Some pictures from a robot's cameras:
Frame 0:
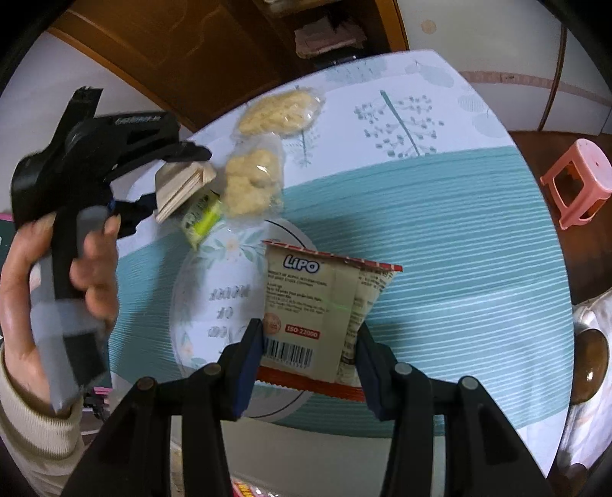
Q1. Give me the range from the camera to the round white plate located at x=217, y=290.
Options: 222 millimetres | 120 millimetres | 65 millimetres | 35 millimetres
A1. 222 millimetres

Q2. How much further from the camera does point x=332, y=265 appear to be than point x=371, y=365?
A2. 24 millimetres

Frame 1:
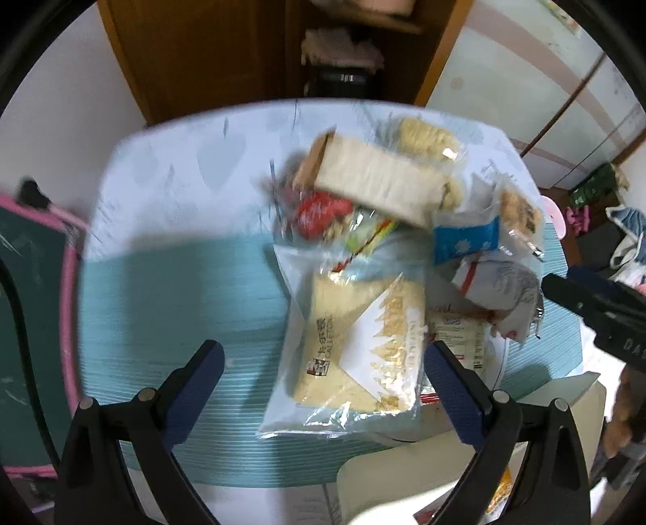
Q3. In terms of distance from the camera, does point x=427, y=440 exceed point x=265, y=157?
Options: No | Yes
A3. No

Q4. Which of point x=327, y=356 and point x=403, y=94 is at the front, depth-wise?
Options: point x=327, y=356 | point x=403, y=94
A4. point x=327, y=356

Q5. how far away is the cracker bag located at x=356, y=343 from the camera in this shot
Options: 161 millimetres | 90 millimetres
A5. 161 millimetres

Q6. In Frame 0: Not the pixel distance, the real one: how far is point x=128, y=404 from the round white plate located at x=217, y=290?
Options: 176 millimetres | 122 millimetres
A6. 176 millimetres

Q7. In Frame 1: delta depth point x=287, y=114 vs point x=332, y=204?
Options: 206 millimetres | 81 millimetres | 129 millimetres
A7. 81 millimetres

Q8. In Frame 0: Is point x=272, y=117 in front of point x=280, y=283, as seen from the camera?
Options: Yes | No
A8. No

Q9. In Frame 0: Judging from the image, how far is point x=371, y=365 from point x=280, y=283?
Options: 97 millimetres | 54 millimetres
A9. 54 millimetres

